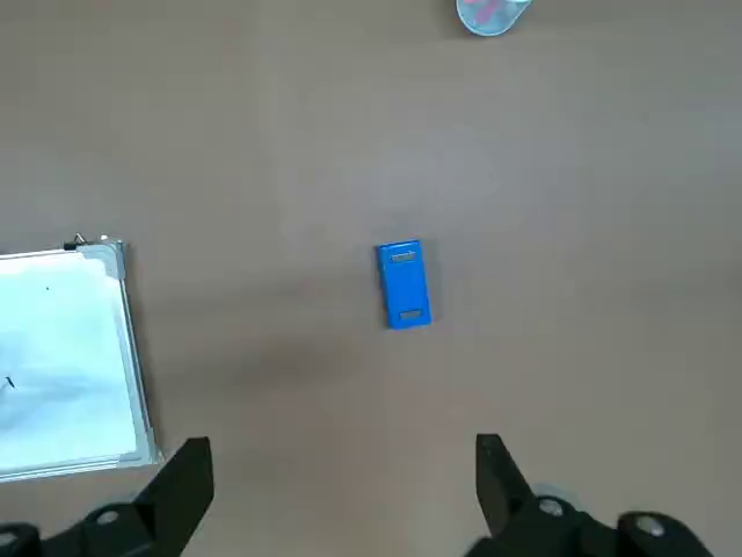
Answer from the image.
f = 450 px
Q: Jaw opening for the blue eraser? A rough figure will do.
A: The blue eraser measures 55 millimetres across.
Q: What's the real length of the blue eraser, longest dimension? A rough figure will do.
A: Along its longest axis, the blue eraser measures 106 millimetres.
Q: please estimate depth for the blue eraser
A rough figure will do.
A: The depth of the blue eraser is 556 millimetres.
